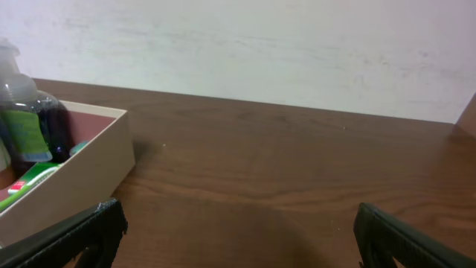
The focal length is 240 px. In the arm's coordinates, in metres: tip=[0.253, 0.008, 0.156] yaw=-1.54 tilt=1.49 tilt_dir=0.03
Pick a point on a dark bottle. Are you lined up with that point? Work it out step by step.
Dark bottle: at (27, 122)
Going straight down, the gripper lands: below the picture
Offset right in the picture ≈ -0.260 m
Offset up in the picture ≈ 0.198 m
Picture right, in the arm's axes = (cos(yaw), sin(yaw)) = (cos(-1.54), sin(-1.54)) = (0.031, -1.000)
Picture up, in the arm's axes = (-sin(yaw), cos(yaw)) = (1.000, 0.031)
Move = offset right × picture right + offset up × picture up = -0.260 × (0.031, -1.000) + 0.198 × (1.000, 0.031) = (0.190, 0.266) m
Goal = tip + move = (0.253, 0.008) + (0.190, 0.266) = (0.443, 0.274) m
Distance to move = √(0.190² + 0.266²) = 0.327 m
Lined up (within 0.02 m)? 0.327 ≥ 0.02, so no
